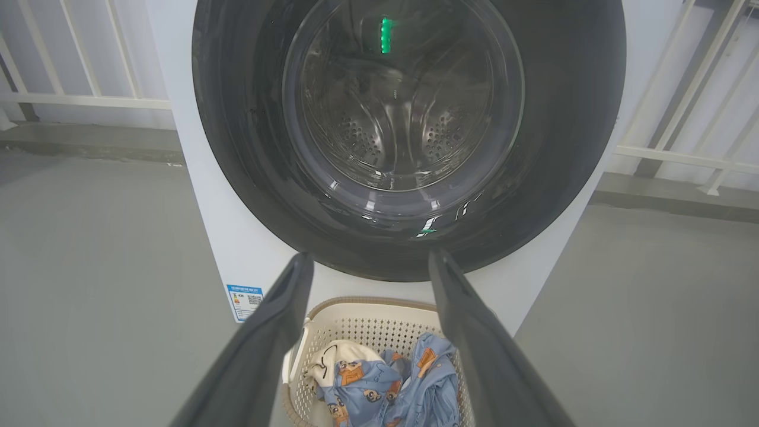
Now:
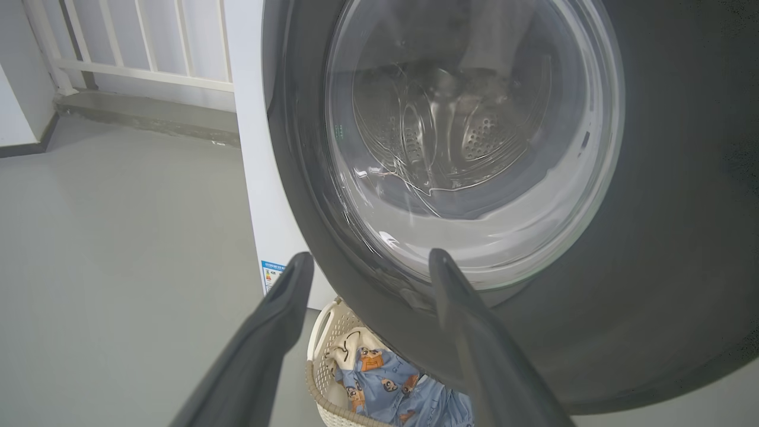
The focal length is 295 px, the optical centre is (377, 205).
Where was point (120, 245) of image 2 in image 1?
[75, 285]
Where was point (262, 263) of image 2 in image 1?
[228, 287]
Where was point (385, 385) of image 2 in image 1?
[368, 396]
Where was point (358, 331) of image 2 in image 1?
[335, 344]
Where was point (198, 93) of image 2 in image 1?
[148, 114]
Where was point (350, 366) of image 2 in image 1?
[329, 383]
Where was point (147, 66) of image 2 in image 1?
[89, 92]
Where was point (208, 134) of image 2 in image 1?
[163, 156]
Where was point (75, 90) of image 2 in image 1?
[13, 124]
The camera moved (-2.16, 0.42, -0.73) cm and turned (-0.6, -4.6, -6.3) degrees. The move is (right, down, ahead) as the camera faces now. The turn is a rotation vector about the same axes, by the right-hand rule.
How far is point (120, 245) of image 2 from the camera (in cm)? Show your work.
Same point in image 1: (75, 285)
Lens distortion: too large to triangulate
Depth by eye ≈ 71.7 cm
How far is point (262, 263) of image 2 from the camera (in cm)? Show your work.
Same point in image 1: (228, 287)
Lens distortion: small
With the camera's turn undone = (228, 287) rotated by (0.6, 4.6, 6.3) degrees = (249, 266)
Disparity in x = 249 - 262 = -13 px
Pixels from centre = 249 - 377 = -128 px
Depth = (focal length × move right - pixels from centre × move ahead) / disparity = (295 × (-2.16) - (-128) × (-0.73)) / (-13) = (-637.2 - 93.44) / (-13) = -730.64 / (-13) = 56.2 cm
